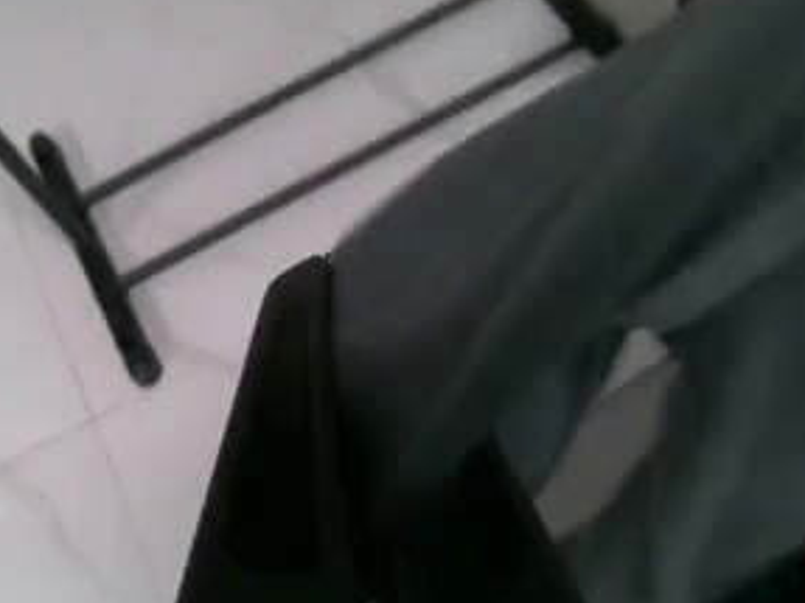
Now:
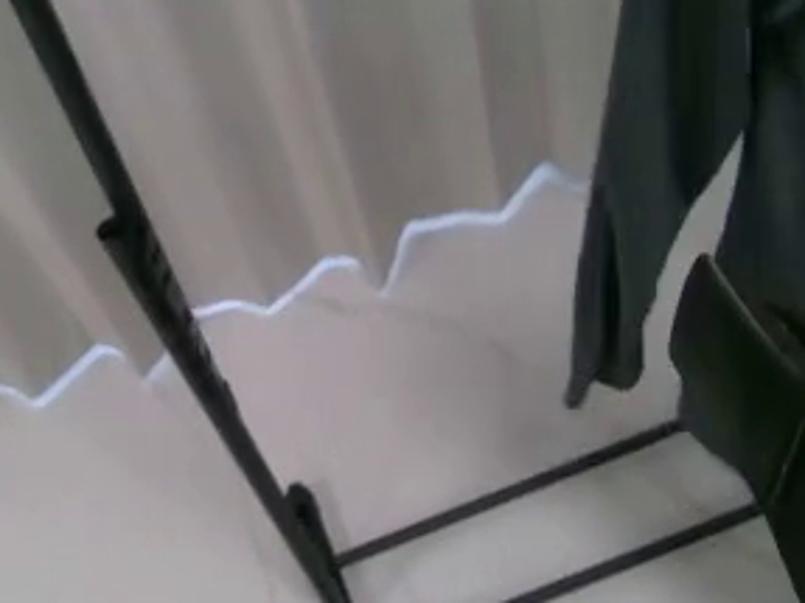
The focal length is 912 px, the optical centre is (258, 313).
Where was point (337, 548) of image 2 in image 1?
[83, 188]
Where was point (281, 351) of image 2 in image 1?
[15, 9]
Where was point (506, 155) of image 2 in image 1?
out of view
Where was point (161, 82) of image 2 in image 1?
out of view
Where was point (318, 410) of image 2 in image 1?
[58, 63]
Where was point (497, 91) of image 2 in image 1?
out of view
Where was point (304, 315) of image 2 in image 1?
out of view
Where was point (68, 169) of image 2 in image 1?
out of view
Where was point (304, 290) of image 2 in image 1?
out of view
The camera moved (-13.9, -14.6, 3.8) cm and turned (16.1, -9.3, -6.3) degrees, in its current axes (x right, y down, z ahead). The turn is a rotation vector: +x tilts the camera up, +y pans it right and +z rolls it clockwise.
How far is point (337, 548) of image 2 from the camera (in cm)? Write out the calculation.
In image 1: (83, 188)
Lens distortion: small
Without the rotation = (83, 188) rotated by (-16.1, 9.3, 6.3) degrees = (234, 436)
Disparity in y = 436 - 548 = -112 px
Pixels from centre = 436 - 313 = 123 px
Depth = (focal length * move down - pixels from centre * move ahead) / disparity = (912 * (-14.6) - 123 * 3.8) / (-112) = (-13315.2 - 467.4) / (-112) = -13782.6 / (-112) = 123.1 cm
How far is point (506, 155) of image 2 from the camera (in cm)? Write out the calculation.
In image 1: out of view, so can't triangulate
Depth by eye ≈ 145.4 cm
